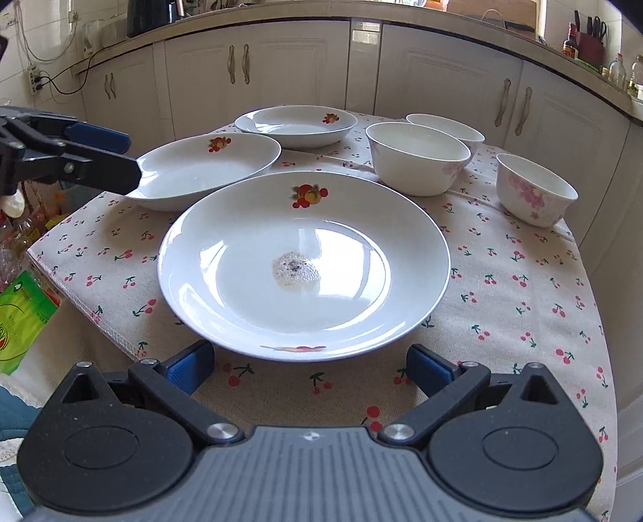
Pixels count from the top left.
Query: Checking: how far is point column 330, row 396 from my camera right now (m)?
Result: I'd say 0.14 m.
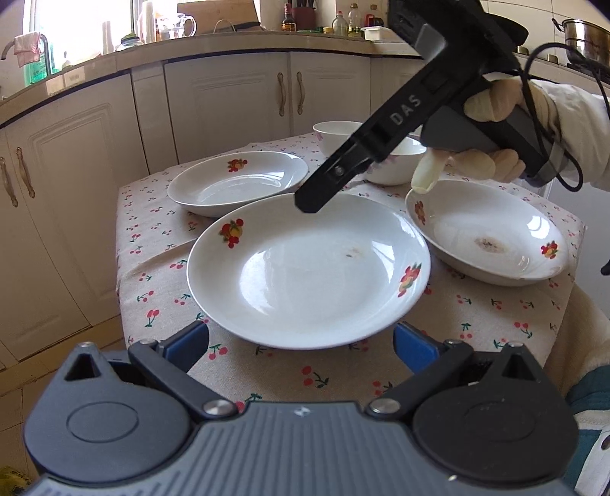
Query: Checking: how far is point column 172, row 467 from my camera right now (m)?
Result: I'd say 0.04 m.
